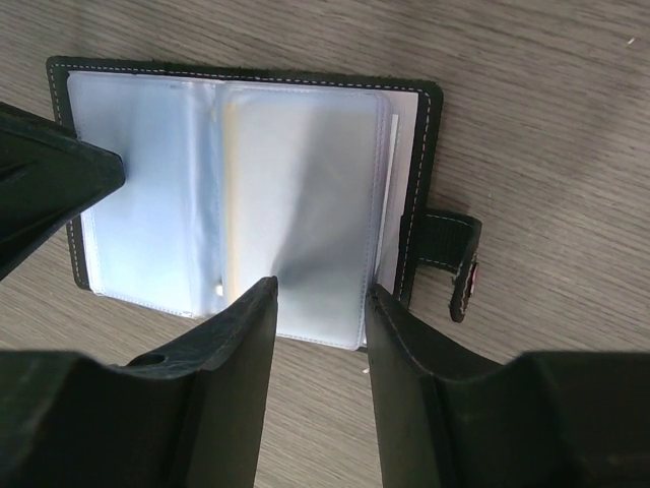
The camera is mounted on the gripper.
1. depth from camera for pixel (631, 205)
12.1 cm
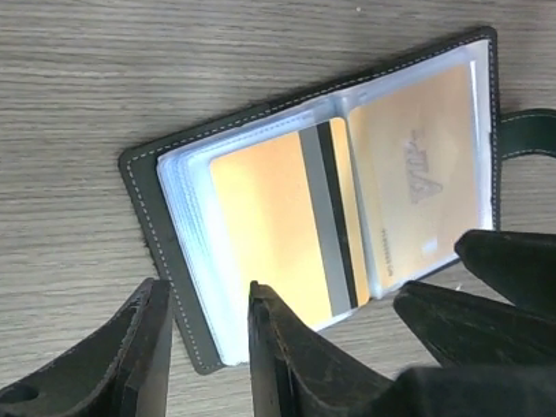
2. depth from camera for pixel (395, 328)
26.7 cm
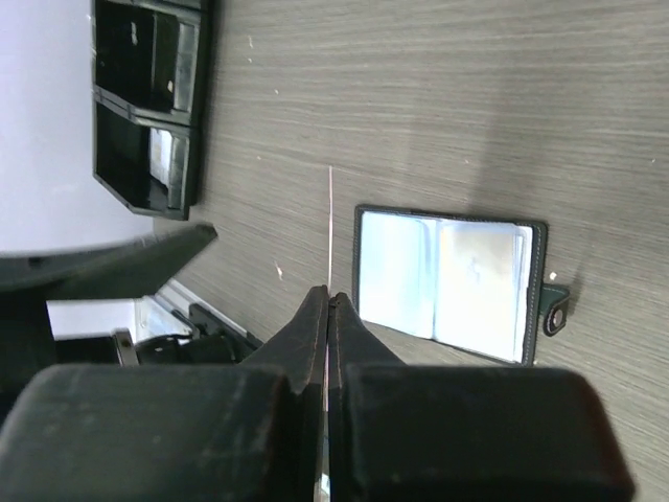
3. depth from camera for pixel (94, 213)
66.5 cm
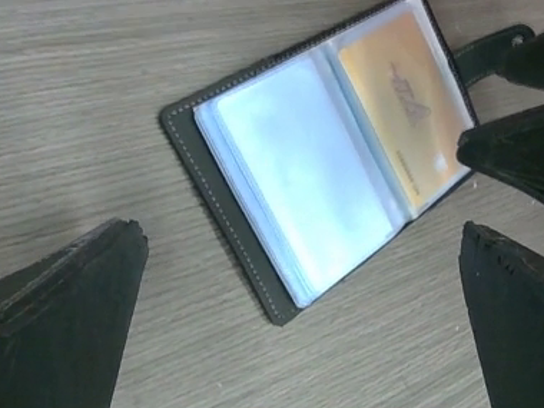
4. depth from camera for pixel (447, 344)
29.0 cm
